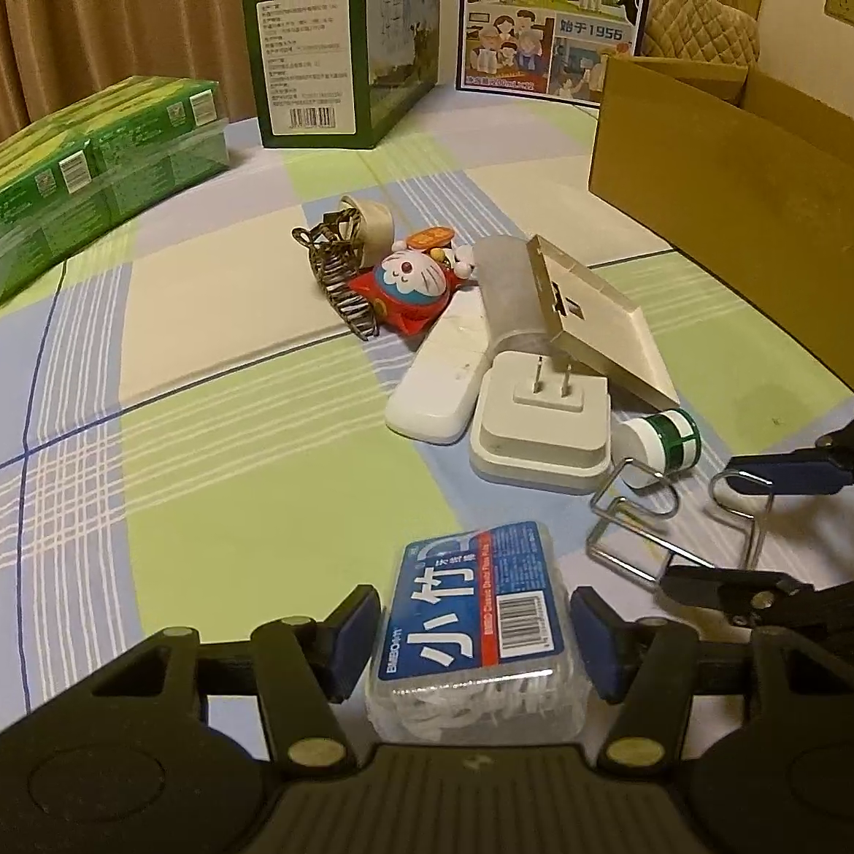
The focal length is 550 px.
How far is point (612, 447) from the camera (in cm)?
24.0
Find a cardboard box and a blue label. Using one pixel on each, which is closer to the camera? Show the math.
Cardboard box: at (838, 232), depth ≈ 25.3 cm
Blue label: at (473, 598), depth ≈ 14.5 cm
Compare the depths: 14.5 < 25.3
Answer: blue label
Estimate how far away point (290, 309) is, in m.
0.31
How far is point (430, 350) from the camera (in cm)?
27.5
